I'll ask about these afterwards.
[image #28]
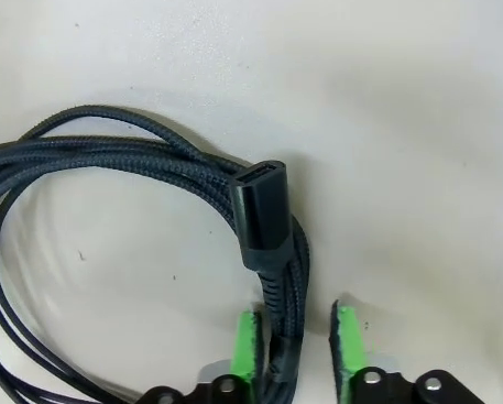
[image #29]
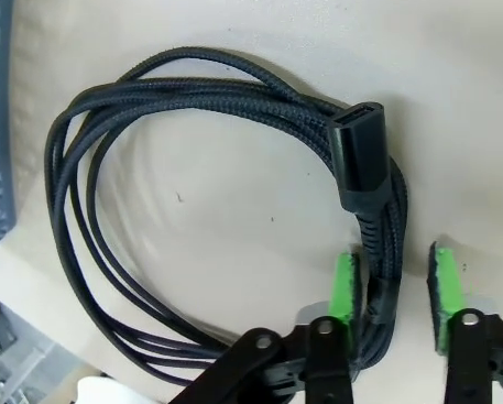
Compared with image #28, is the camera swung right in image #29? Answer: no
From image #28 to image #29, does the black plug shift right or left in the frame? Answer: right
